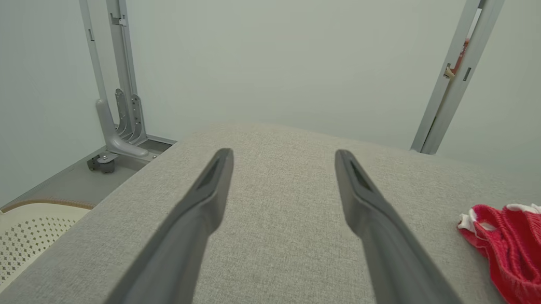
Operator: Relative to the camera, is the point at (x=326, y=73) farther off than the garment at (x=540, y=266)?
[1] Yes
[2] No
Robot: [1]
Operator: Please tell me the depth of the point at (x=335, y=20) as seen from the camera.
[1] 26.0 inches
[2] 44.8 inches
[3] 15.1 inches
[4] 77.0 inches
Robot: [1]
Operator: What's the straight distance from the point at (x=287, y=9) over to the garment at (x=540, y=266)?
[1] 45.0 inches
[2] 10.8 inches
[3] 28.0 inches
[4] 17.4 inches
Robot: [3]
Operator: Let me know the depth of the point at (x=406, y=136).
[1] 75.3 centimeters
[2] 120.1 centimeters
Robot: [1]
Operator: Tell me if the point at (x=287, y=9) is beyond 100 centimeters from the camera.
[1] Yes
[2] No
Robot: [2]
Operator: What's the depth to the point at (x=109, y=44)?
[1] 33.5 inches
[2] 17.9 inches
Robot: [1]
